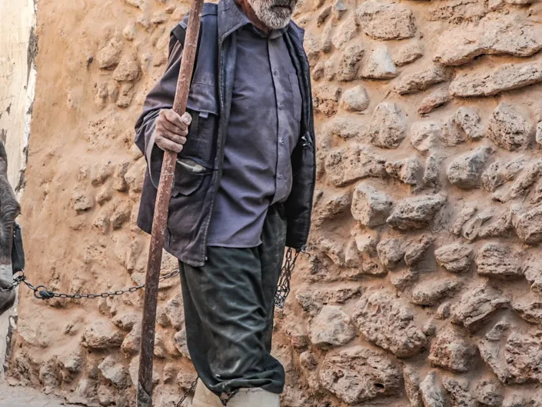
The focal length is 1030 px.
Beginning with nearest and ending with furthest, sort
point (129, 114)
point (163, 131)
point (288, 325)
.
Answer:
point (163, 131)
point (288, 325)
point (129, 114)

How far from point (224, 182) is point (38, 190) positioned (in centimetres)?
307

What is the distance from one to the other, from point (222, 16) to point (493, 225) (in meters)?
1.36

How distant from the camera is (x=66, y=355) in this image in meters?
5.72

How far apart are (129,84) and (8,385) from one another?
1952 millimetres

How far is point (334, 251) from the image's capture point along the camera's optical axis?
4511 millimetres

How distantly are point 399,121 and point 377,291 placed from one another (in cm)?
72

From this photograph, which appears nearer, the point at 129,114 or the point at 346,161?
the point at 346,161

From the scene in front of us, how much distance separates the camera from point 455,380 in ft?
13.3

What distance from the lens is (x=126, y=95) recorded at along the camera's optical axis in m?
5.70

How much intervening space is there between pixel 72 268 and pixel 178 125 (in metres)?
2.81

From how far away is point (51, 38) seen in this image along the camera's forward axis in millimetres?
6239

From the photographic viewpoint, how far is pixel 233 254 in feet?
10.8

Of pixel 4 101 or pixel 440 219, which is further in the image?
pixel 4 101

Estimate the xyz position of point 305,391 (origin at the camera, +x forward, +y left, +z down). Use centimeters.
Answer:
(458, -15, 83)

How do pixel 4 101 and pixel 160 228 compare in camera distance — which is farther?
pixel 4 101

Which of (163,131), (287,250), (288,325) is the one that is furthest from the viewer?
(288,325)

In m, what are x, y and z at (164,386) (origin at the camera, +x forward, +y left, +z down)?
(5.18, 0.54, 0.93)

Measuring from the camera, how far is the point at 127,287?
5485 mm

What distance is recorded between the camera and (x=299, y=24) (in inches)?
193

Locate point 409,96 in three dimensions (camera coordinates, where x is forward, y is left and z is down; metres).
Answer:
(4.43, -0.58, -0.45)

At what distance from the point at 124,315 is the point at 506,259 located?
2271 millimetres

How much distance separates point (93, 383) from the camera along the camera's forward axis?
5.59m
